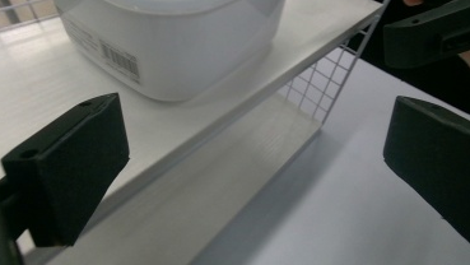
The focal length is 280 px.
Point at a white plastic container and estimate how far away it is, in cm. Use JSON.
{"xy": [168, 19], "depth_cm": 11.1}
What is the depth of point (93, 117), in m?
0.069
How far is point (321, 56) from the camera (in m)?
0.213
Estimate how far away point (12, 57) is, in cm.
16.2
